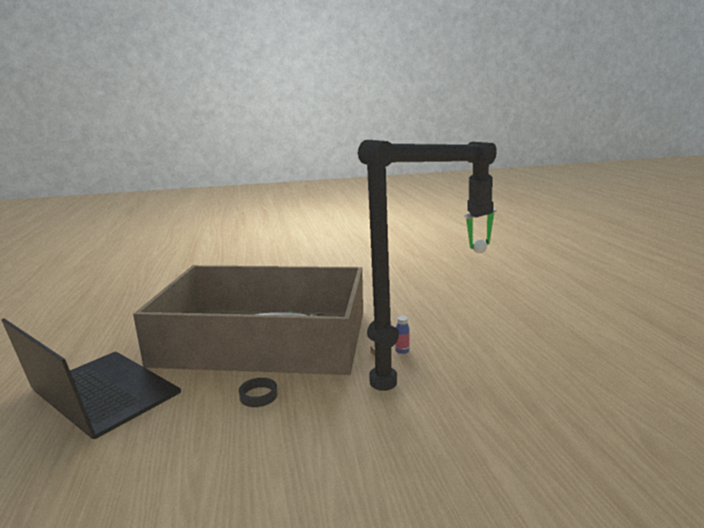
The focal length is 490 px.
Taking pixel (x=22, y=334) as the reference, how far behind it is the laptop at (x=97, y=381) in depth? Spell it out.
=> Eighteen centimetres
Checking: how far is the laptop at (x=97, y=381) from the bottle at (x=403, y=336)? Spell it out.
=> Eighty-five centimetres
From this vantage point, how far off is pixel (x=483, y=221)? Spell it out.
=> Two hundred eighty-three centimetres
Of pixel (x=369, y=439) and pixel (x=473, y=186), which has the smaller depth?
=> Pixel (x=369, y=439)
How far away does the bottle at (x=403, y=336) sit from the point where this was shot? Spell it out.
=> One hundred forty-three centimetres
